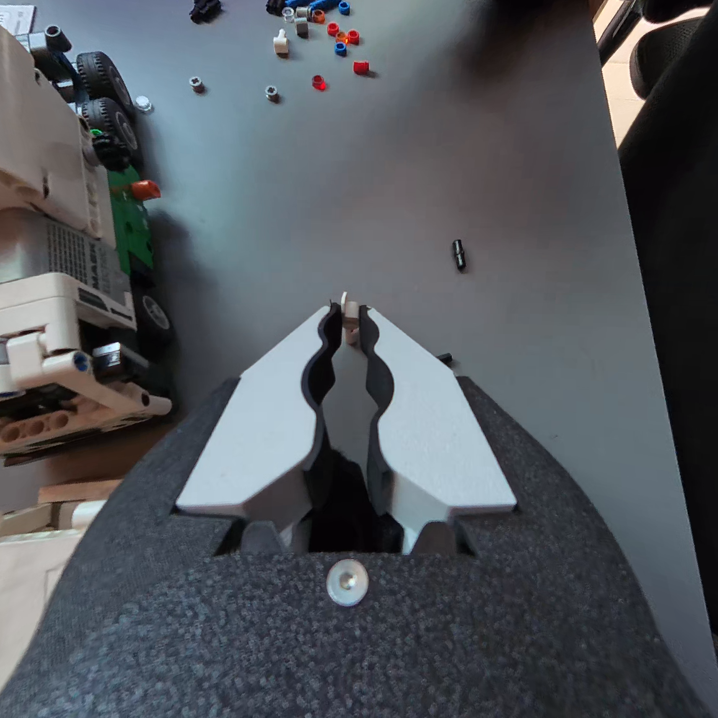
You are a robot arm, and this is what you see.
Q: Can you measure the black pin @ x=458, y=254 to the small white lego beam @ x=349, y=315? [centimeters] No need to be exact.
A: 8
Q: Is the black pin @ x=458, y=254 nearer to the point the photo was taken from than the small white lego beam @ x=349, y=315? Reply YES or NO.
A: NO.
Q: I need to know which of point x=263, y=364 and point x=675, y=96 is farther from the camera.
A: point x=675, y=96
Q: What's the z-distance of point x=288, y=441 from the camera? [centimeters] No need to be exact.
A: 8
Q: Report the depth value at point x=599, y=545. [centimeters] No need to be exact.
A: 6
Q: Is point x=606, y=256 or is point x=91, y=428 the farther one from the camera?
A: point x=606, y=256
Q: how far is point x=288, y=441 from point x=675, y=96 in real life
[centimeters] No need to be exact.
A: 26
